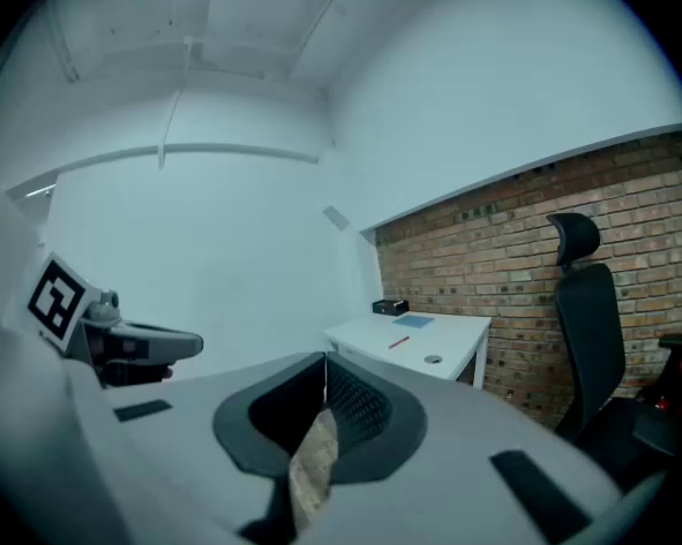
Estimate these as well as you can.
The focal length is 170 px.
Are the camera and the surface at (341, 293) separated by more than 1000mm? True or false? True
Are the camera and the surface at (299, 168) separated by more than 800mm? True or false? True
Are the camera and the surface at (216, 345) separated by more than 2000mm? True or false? False
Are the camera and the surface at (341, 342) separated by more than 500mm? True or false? True
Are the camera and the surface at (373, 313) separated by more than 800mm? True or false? True
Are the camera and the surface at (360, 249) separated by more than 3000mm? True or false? False
